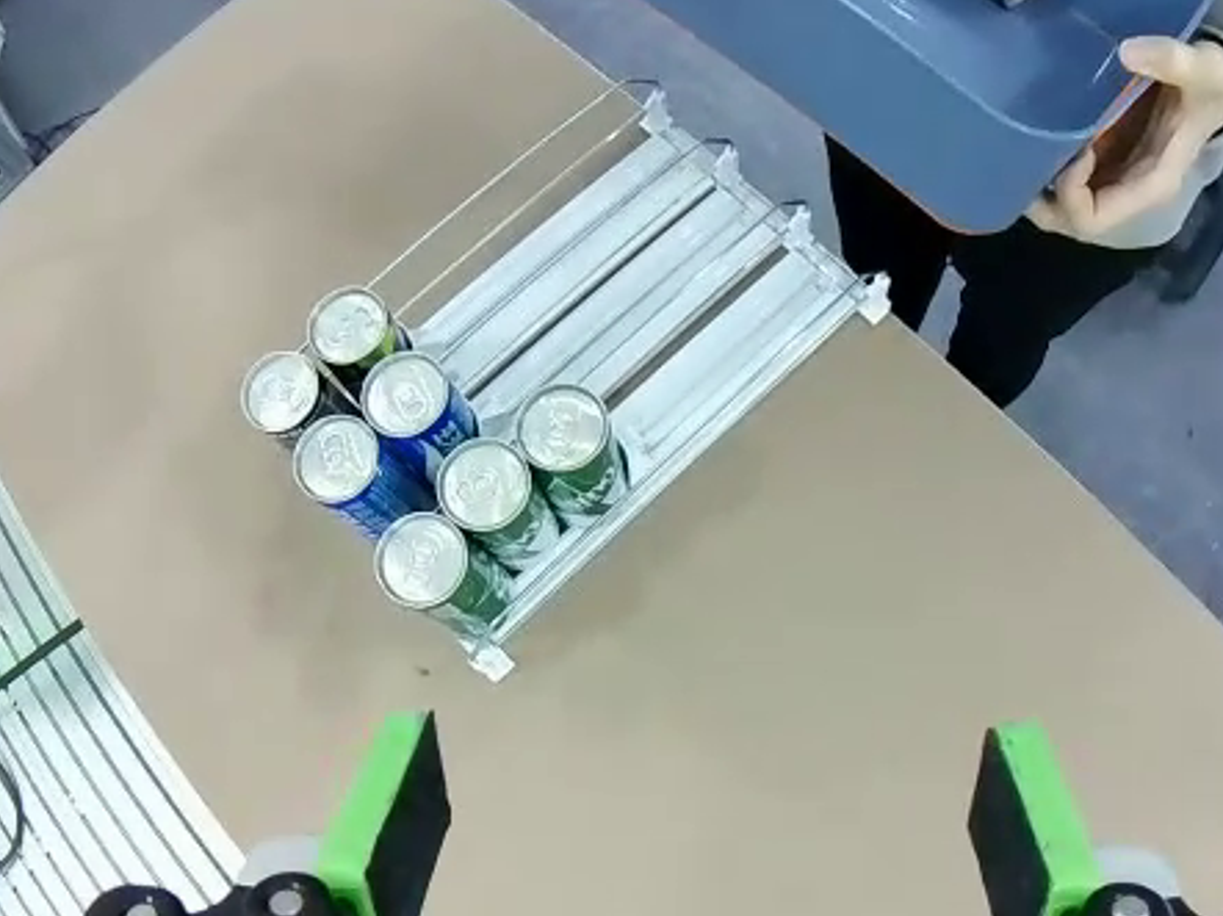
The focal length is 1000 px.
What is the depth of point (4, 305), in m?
0.73
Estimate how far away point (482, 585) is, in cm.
56.0
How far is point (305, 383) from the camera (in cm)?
56.2
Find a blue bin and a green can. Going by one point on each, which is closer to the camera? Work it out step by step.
Blue bin: at (875, 78), depth ≈ 42.3 cm
Green can: at (568, 441), depth ≈ 53.3 cm
Depths: 42.3 < 53.3
Closer: blue bin
